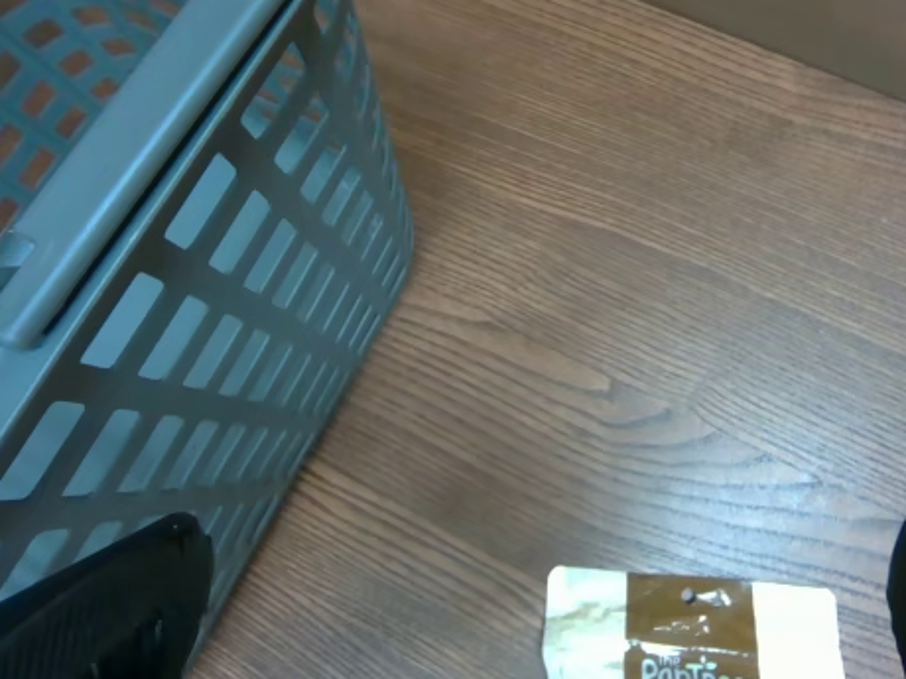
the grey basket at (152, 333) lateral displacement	Left 10 cm.
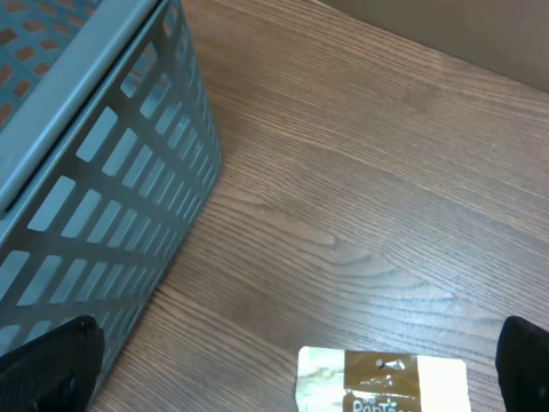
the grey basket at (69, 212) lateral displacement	Left 10 cm.
